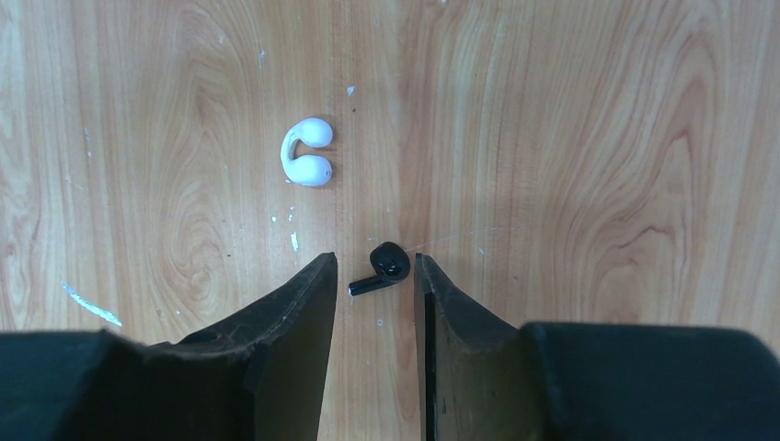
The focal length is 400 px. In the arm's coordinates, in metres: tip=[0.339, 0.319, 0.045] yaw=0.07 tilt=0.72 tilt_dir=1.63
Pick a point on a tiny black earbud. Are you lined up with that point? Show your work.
Tiny black earbud: pixel (388, 257)
Going straight down, the gripper lands at: (372, 251)
Offset right in the picture ≈ 0.007 m
Offset up in the picture ≈ -0.002 m
Picture right, in the arm's axes = (cos(yaw), sin(yaw)) = (cos(0.07), sin(0.07)) = (0.998, 0.070)
Picture up, in the arm's axes = (-sin(yaw), cos(yaw)) = (-0.070, 0.998)
Move = offset right * picture right + offset up * picture up = 0.007 * (0.998, 0.070) + (-0.002) * (-0.070, 0.998) = (0.007, -0.002) m
New position = tip + move = (0.339, 0.319) + (0.007, -0.002) = (0.346, 0.317) m
Distance to move = sqrt(0.007^2 + (-0.002)^2) = 0.007 m
Lined up (within 0.02 m)? 0.007 < 0.02, so yes
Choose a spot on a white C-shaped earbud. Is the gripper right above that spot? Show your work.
White C-shaped earbud: pixel (307, 169)
Going straight down, the gripper lands at: (372, 251)
Offset right in the picture ≈ -0.026 m
Offset up in the picture ≈ 0.036 m
Picture right, in the arm's axes = (cos(yaw), sin(yaw)) = (cos(0.07), sin(0.07)) = (0.998, 0.070)
Picture up, in the arm's axes = (-sin(yaw), cos(yaw)) = (-0.070, 0.998)
Move = offset right * picture right + offset up * picture up = -0.026 * (0.998, 0.070) + 0.036 * (-0.070, 0.998) = (-0.028, 0.034) m
New position = tip + move = (0.339, 0.319) + (-0.028, 0.034) = (0.311, 0.353) m
Distance to move = sqrt((-0.028)^2 + 0.034^2) = 0.044 m
Lined up (within 0.02 m)? 0.044 >= 0.02, so no
